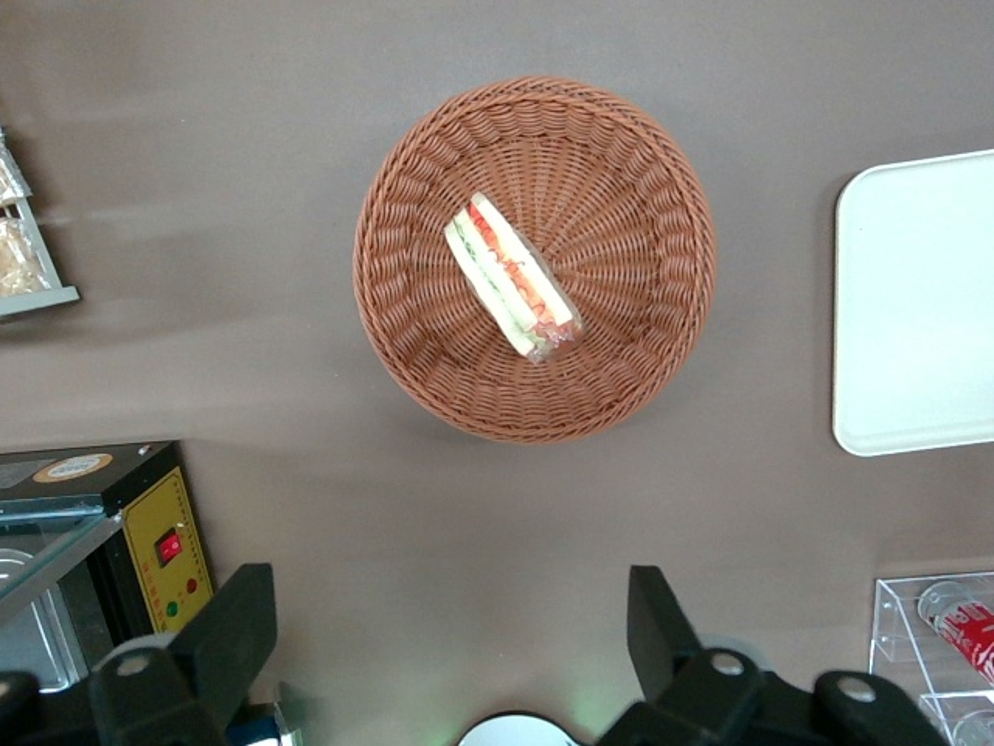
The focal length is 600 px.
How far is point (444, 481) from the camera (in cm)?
60.5
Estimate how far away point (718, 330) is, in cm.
55.4
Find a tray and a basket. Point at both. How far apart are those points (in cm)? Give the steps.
Tray: pixel (917, 303), depth ≈ 54.0 cm
Basket: pixel (420, 350), depth ≈ 53.7 cm
Gap across the image ≈ 44.9 cm
Depth gap = 54.0 − 53.7 = 0.3 cm
Distance = √(gap across the image² + depth gap²) = √(44.9² + 0.3²) = 44.9 cm
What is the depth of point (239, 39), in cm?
49.5
